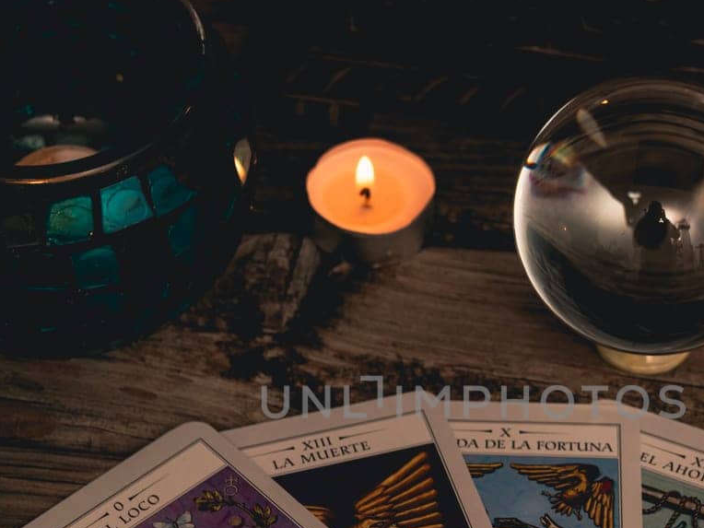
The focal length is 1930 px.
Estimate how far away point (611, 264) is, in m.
0.55
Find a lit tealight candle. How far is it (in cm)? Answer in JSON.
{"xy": [371, 200], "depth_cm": 63.0}
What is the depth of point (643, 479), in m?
0.58
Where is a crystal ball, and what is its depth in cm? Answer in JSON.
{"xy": [653, 216], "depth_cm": 54.7}
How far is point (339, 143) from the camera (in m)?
0.64
